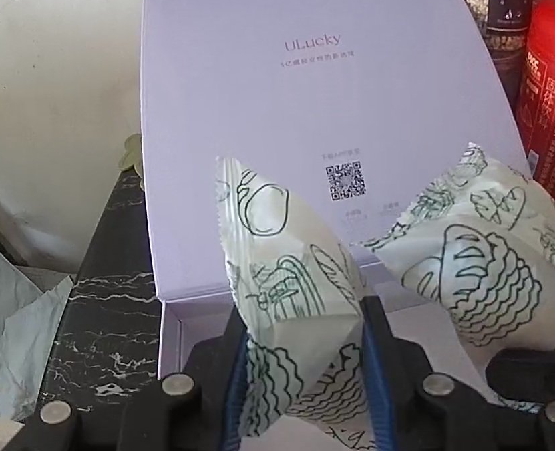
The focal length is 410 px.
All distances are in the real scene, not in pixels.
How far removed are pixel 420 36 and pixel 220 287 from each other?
194mm

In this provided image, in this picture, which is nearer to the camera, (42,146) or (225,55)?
(225,55)

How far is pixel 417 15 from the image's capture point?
23.1 cm

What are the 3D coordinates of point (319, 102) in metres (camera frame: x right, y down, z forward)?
(0.024, -0.070, 0.227)

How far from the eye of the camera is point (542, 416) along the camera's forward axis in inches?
2.48

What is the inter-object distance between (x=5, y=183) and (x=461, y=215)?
29.50 inches

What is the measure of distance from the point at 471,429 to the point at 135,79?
50.7 cm

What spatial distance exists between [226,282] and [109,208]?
21.5cm

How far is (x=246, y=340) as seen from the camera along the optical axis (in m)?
0.10

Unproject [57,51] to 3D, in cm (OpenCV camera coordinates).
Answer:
(-28.7, -21.5, 43.8)

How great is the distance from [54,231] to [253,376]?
0.75 m

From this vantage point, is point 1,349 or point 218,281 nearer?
point 218,281

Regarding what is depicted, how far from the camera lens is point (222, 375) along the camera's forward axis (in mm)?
85

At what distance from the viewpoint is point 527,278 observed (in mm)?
96

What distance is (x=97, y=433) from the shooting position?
0.233ft

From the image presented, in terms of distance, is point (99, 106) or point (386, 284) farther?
point (99, 106)

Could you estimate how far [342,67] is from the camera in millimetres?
229

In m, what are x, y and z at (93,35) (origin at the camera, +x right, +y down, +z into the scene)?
(-0.227, -0.223, 0.422)

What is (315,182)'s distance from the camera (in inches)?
8.64

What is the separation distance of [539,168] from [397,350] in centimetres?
24.0

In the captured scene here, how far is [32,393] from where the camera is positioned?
0.50m

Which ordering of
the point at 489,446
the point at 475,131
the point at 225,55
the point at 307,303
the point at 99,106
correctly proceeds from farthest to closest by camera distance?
the point at 99,106, the point at 225,55, the point at 475,131, the point at 307,303, the point at 489,446

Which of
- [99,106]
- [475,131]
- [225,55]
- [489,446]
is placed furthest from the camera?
[99,106]
